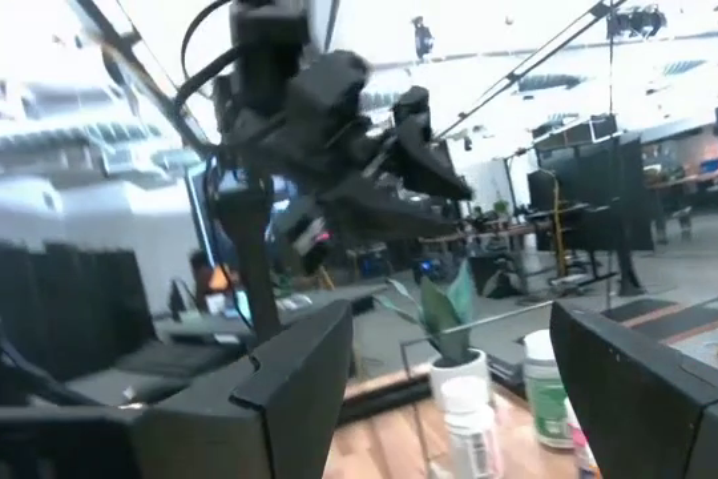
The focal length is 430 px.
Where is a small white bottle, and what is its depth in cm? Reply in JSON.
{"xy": [470, 414], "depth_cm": 40.9}
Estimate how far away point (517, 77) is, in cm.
475.4
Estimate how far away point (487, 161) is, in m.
5.124
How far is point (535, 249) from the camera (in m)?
4.528
